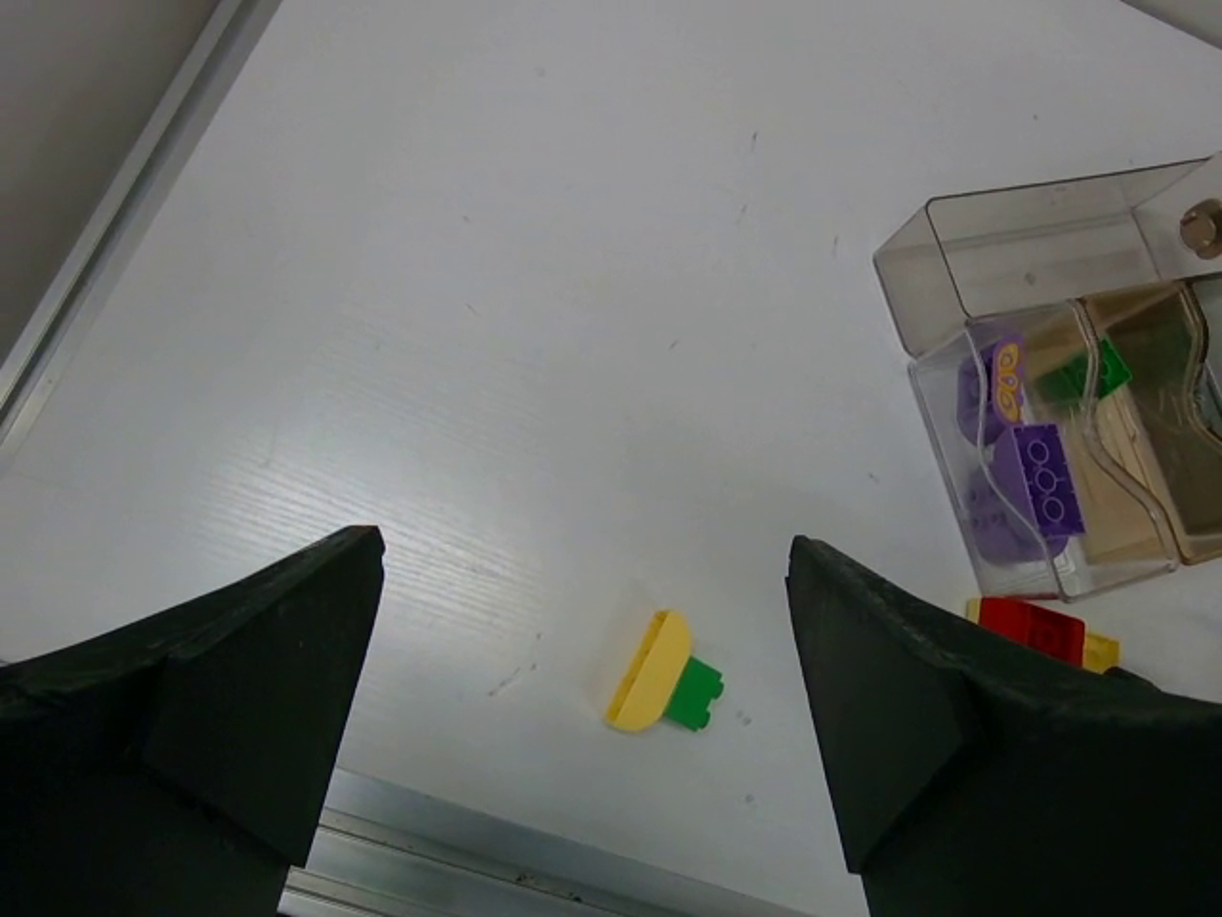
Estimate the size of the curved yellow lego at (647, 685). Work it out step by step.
Physical size ~ 6.0 cm
Edge pixels: (625, 730), (682, 617)
Size in the image = sqrt((682 - 625)**2 + (730 - 617)**2) = 127 px
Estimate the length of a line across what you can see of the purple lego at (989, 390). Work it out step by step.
Physical size ~ 3.7 cm
Edge pixels: (957, 390), (1020, 390)
Size in the image = 1020 - 957 = 63 px
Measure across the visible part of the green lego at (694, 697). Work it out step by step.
Physical size ~ 3.0 cm
Edge pixels: (682, 725), (708, 668)
Size in the image = sqrt((708 - 682)**2 + (725 - 668)**2) = 63 px
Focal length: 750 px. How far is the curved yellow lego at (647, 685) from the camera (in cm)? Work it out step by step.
Distance from the camera = focal length * physical size / size in the image = 750 * 6.0 / 127 = 35.4 cm
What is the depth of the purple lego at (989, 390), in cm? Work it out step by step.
Distance from the camera = focal length * physical size / size in the image = 750 * 3.7 / 63 = 44.0 cm
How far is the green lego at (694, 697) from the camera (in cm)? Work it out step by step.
Distance from the camera = focal length * physical size / size in the image = 750 * 3.0 / 63 = 35.7 cm
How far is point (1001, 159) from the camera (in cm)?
52.4
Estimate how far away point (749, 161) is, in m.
0.480
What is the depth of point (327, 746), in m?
0.124
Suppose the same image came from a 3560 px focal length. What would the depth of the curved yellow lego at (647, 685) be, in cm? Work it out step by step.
Distance from the camera = focal length * physical size / size in the image = 3560 * 6.0 / 127 = 168.2 cm
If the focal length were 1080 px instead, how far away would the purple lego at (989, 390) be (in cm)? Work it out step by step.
Distance from the camera = focal length * physical size / size in the image = 1080 * 3.7 / 63 = 63.4 cm
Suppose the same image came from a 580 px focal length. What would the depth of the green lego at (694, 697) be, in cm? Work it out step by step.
Distance from the camera = focal length * physical size / size in the image = 580 * 3.0 / 63 = 27.6 cm
